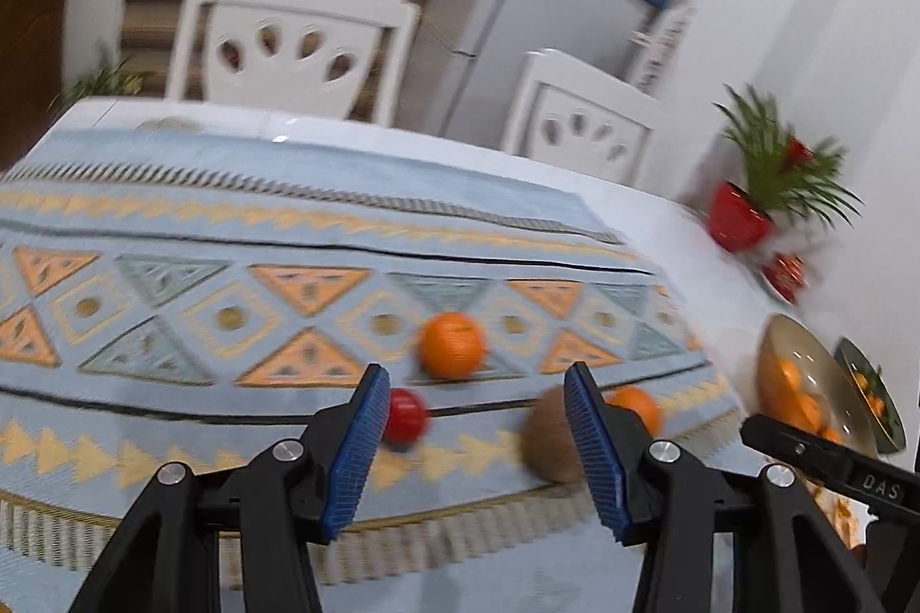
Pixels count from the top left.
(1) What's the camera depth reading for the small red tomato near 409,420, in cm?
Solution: Approximately 19.8cm
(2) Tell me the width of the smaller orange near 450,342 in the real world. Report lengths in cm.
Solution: Approximately 4.0cm
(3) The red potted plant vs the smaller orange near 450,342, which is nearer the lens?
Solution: The smaller orange
